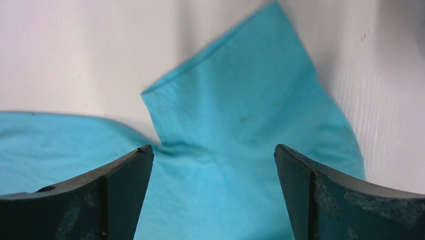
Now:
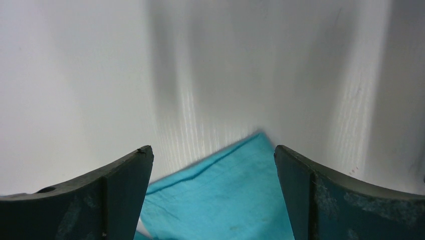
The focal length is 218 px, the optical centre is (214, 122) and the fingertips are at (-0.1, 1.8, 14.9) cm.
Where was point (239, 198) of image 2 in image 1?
[251, 81]
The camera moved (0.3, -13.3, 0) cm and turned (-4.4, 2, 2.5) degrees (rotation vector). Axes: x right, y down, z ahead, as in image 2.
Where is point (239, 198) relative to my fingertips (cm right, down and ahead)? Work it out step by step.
Same point in image 1: (251, 81)
Lens distortion: small
With the camera's turn undone = (251, 81) rotated by (4.4, -2, -2.5) degrees = (242, 62)
Parallax in y = 62 - 198 = -136 px
Pixels from centre = 62 - 122 = -60 px
Depth = (focal length * move down - pixels from centre * move ahead) / parallax = (218 * (-13.3) - (-60) * 0) / (-136) = (-2899.4 - 0) / (-136) = -2899.4 / (-136) = 21.3 cm
Right of the camera = (x - centre x) * depth / focal length = (239 - 214) * 21.3 / 218 = 2.4 cm
Down from the camera = (y - centre y) * depth / focal length = (198 - 122) * 21.3 / 218 = 7.4 cm
From the fingertips = (right, down, depth) - fingertips = (2.4, 7.4, 21.3) - (-0.1, 1.8, 14.9) = (2.5, 5.6, 6.4) cm
Would the fingertips close on that exact spot? no
